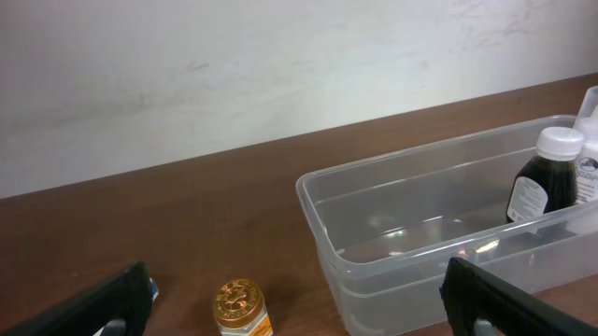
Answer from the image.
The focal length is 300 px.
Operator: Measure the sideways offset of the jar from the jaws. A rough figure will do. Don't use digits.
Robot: Left forty-six millimetres.
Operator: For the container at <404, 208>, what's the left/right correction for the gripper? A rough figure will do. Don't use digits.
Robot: Right one hundred seventeen millimetres.
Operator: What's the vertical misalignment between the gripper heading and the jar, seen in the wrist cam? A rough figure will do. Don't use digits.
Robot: Down one hundred twenty-five millimetres.
